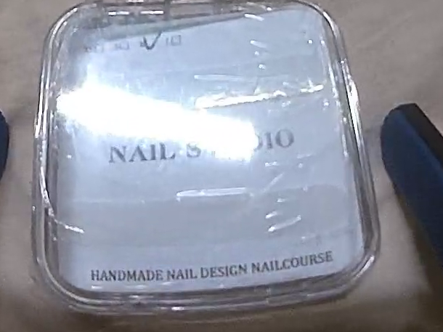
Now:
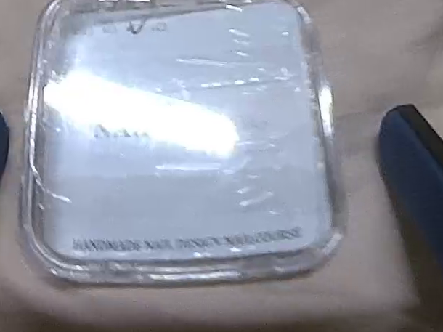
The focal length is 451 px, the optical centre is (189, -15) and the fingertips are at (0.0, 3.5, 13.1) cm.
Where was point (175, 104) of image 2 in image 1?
[194, 123]
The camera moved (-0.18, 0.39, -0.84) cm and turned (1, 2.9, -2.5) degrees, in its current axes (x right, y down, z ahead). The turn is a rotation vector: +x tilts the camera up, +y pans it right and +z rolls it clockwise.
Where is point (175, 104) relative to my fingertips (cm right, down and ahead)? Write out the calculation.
Match in image 1: (194, 123)
Lens distortion: small
Without the rotation = (194, 123) rotated by (-1, -2.9, 2.5) degrees = (165, 131)
Parallax in y = 131 − 104 = 27 px
Pixels from centre = 131 − (-15) = 146 px
Depth = (focal length × move down − pixels from centre × move ahead) / parallax = (451 × 0.39 − 146 × (-0.84)) / 27 = (175.89 − (-122.64)) / 27 = 298.53 / 27 = 11.1 cm
Right of the camera = (x − centre x) × depth / focal length = (175 − 189) × 11.1 / 451 = -0.3 cm
Down from the camera = (y − centre y) × depth / focal length = (104 − (-15)) × 11.1 / 451 = 2.9 cm
From the fingertips = (right, down, depth) − fingertips = (-0.3, 2.9, 11.1) − (0.0, 3.5, 13.1) = (-0.3, -0.6, -2.0) cm
Between the fingers? yes
